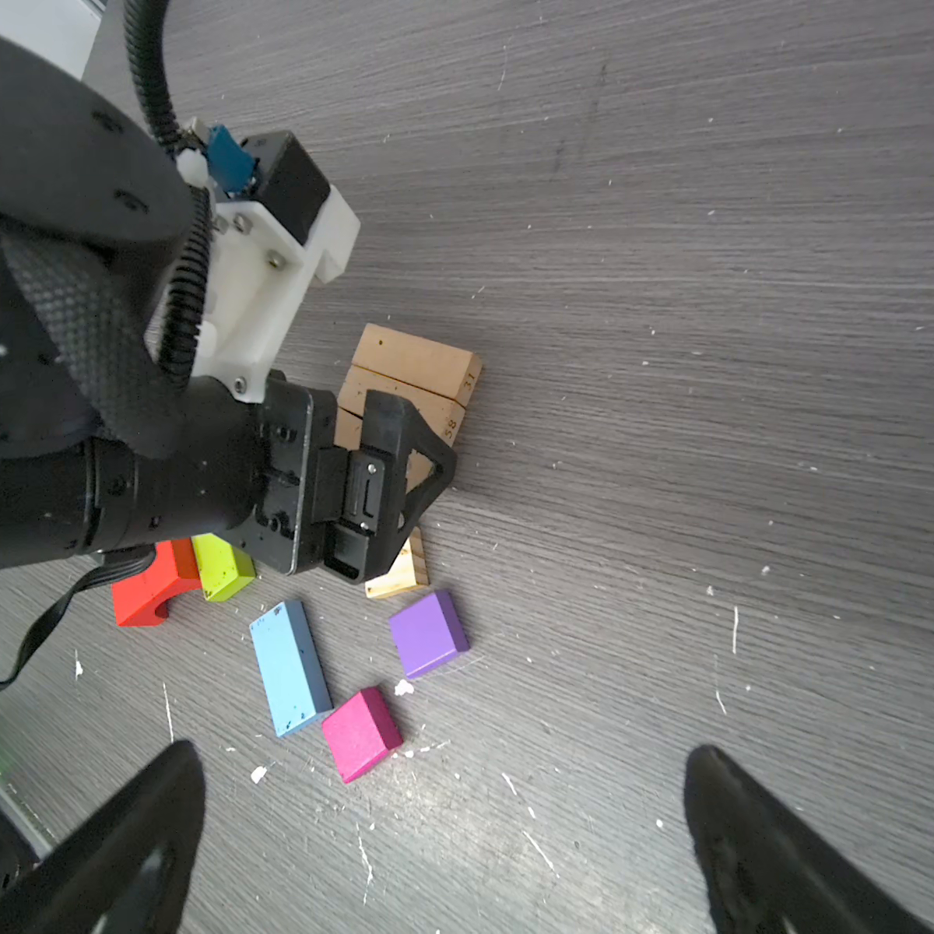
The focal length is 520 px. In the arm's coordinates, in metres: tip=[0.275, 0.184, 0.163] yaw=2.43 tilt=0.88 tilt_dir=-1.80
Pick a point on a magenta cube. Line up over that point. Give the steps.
Magenta cube: at (363, 734)
Spot straight below the gripper: (613, 688)
Gap right in the picture: about -0.115 m
Gap up in the picture: about -0.023 m
Picture right, in the arm's axes = (cos(yaw), sin(yaw)) = (cos(2.43), sin(2.43)) = (-0.757, 0.653)
Picture up, in the arm's axes = (-sin(yaw), cos(yaw)) = (-0.653, -0.757)
Move = gap right * picture right + gap up * picture up = -0.115 * (-0.757, 0.653) + (-0.023) * (-0.653, -0.757) = (0.102, -0.058) m
Target = tip + move = (0.275, 0.184) + (0.102, -0.058) = (0.377, 0.126) m
Length of the move = sqrt(0.102^2 + (-0.058)^2) = 0.117 m
Already lined up (within 0.02 m)? 0.117 >= 0.02, so no
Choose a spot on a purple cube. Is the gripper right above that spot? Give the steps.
Purple cube: at (426, 627)
Spot straight below the gripper: (613, 688)
Gap right in the picture: about -0.081 m
Gap up in the picture: about 0.023 m
Picture right, in the arm's axes = (cos(yaw), sin(yaw)) = (cos(2.43), sin(2.43)) = (-0.757, 0.653)
Picture up, in the arm's axes = (-sin(yaw), cos(yaw)) = (-0.653, -0.757)
Move = gap right * picture right + gap up * picture up = -0.081 * (-0.757, 0.653) + 0.023 * (-0.653, -0.757) = (0.046, -0.070) m
Target = tip + move = (0.275, 0.184) + (0.046, -0.070) = (0.321, 0.114) m
Length of the move = sqrt(0.046^2 + (-0.070)^2) = 0.084 m
Lined up (within 0.02 m)? 0.084 >= 0.02, so no
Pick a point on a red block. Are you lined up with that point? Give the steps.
Red block: at (141, 595)
Spot straight below the gripper: (613, 688)
Gap right in the picture: about -0.276 m
Gap up in the picture: about 0.042 m
Picture right, in the arm's axes = (cos(yaw), sin(yaw)) = (cos(2.43), sin(2.43)) = (-0.757, 0.653)
Picture up, in the arm's axes = (-sin(yaw), cos(yaw)) = (-0.653, -0.757)
Move = gap right * picture right + gap up * picture up = -0.276 * (-0.757, 0.653) + 0.042 * (-0.653, -0.757) = (0.182, -0.212) m
Target = tip + move = (0.275, 0.184) + (0.182, -0.212) = (0.457, -0.028) m
Length of the move = sqrt(0.182^2 + (-0.212)^2) = 0.279 m
Lined up (within 0.02 m)? 0.279 >= 0.02, so no
